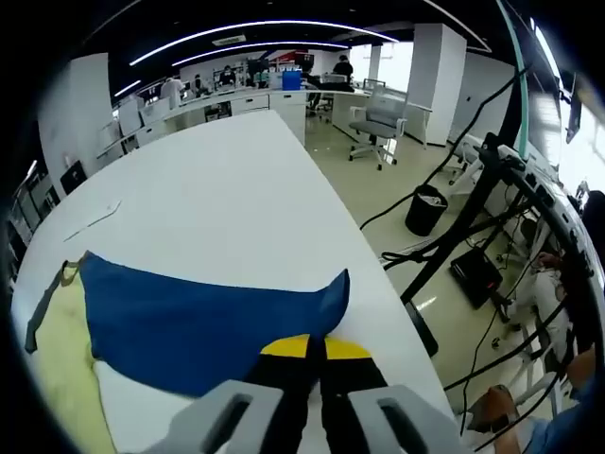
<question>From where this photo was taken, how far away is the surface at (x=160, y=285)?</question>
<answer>174 mm</answer>
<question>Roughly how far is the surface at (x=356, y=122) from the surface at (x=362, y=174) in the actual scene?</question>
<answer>670 mm</answer>
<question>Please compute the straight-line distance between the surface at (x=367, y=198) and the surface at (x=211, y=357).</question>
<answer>1608 mm</answer>
